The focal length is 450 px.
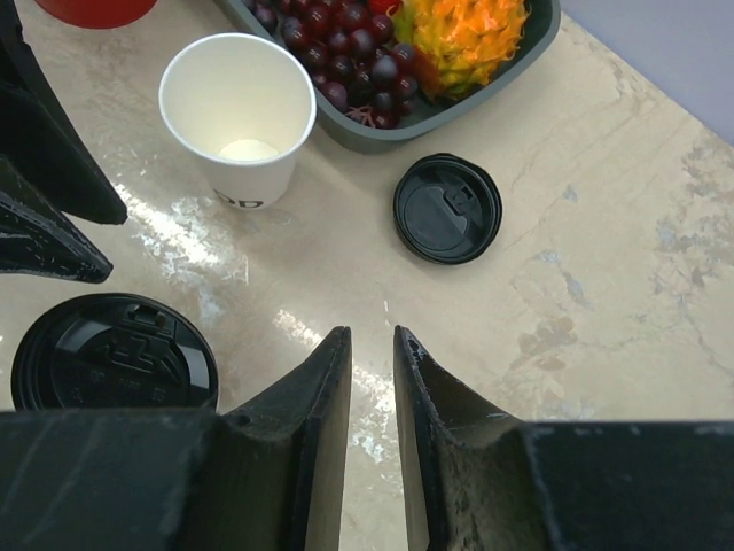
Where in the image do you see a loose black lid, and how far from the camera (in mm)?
(449,210), 382 mm

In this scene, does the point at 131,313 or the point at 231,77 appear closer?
the point at 131,313

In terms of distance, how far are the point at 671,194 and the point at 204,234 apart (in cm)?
45.3

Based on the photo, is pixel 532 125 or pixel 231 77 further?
pixel 532 125

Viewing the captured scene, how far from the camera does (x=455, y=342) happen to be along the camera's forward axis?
0.379 metres

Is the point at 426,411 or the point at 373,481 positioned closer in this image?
the point at 426,411

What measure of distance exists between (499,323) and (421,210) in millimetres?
118

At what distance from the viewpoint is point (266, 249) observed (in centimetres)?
36.2

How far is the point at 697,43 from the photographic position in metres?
0.431

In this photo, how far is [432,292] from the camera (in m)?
0.383

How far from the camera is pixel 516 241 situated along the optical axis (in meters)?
0.410

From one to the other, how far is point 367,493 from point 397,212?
21.7 centimetres

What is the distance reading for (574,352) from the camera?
15.72 inches

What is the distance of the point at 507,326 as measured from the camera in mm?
391

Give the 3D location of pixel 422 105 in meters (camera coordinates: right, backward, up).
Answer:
(0.041, -0.398, 0.157)

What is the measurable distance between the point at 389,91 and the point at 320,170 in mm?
86

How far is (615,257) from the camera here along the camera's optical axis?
0.429 m

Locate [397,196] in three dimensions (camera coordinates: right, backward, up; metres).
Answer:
(0.017, -0.365, 0.069)
